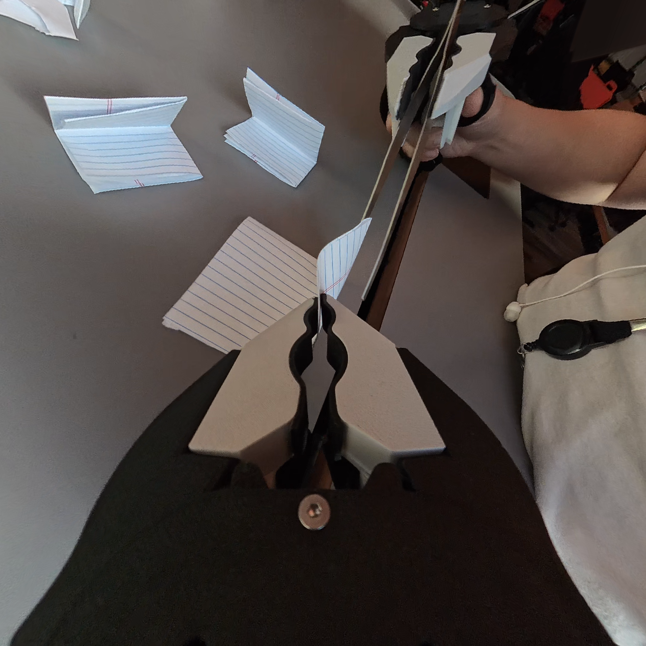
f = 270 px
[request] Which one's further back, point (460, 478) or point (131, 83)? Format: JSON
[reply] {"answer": "point (131, 83)"}
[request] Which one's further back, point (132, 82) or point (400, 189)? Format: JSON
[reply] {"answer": "point (400, 189)"}
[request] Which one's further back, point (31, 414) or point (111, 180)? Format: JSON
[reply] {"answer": "point (111, 180)"}
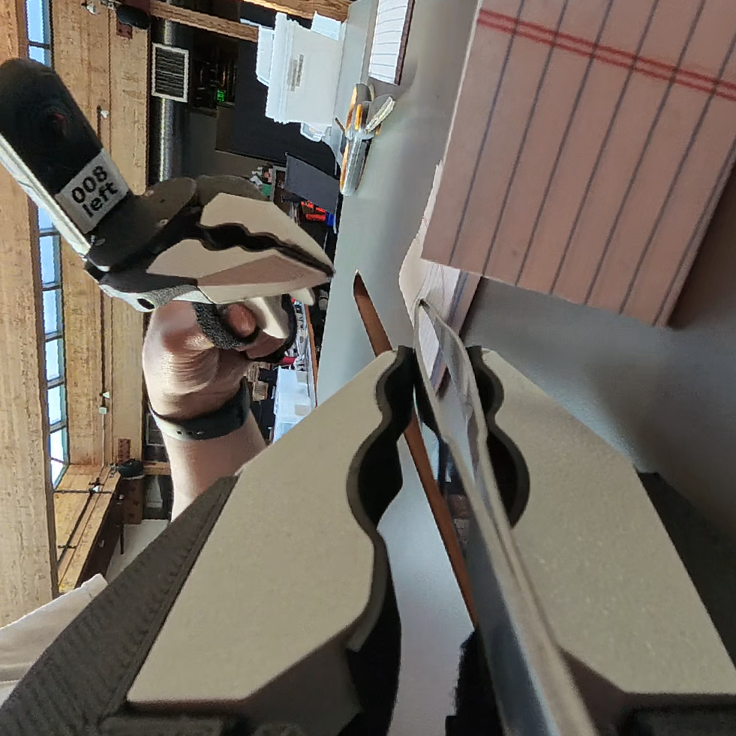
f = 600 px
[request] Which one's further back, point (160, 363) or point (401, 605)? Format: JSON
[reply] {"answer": "point (160, 363)"}
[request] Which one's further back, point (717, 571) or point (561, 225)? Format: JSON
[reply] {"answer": "point (561, 225)"}
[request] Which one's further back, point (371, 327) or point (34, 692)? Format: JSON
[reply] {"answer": "point (371, 327)"}
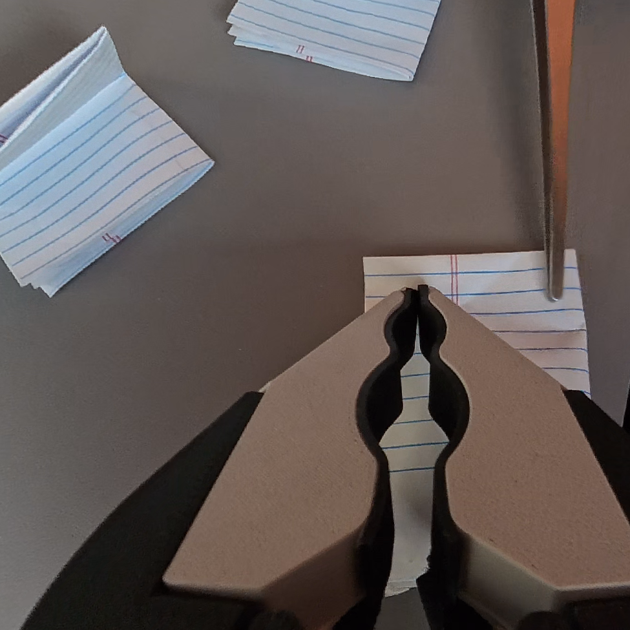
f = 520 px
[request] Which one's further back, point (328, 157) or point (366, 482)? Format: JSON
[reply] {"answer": "point (328, 157)"}
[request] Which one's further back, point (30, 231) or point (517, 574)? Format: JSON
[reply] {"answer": "point (30, 231)"}
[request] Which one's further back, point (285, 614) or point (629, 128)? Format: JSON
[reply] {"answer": "point (629, 128)"}
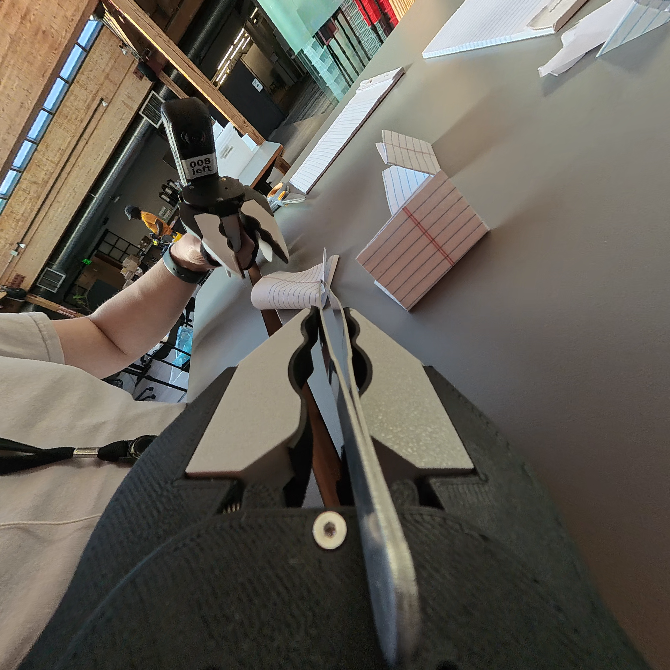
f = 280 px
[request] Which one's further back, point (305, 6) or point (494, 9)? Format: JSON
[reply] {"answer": "point (305, 6)"}
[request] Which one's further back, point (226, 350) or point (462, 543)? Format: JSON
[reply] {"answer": "point (226, 350)"}
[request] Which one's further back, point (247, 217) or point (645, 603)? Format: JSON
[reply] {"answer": "point (247, 217)"}
